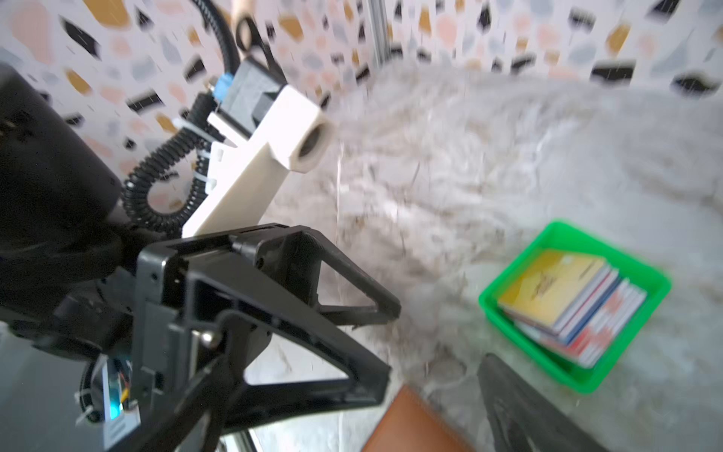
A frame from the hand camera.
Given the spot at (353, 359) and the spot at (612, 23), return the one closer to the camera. the spot at (353, 359)
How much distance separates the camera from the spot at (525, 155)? 15.2 inches
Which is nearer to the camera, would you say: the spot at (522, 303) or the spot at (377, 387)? the spot at (377, 387)
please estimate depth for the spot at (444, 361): 10.0 inches
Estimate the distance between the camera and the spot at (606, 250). 9.5 inches
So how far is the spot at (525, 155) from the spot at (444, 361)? 12.2 inches
